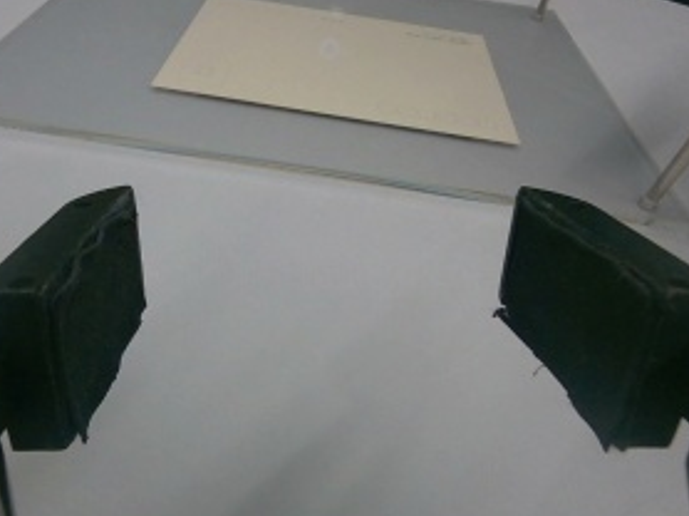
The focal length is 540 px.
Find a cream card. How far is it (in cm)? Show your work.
Pixel: (348, 65)
Opposite edges: (181, 39), (502, 91)
Size in pixels = √((502 − 181)² + (91 − 39)²) = 325 px
Real size ≈ 18.7 cm
Depth = focal length × real size ÷ size in pixels = 540 × 18.7 ÷ 325 = 31.1 cm
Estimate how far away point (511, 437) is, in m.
0.149
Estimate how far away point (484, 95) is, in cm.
30.2
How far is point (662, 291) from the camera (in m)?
0.071
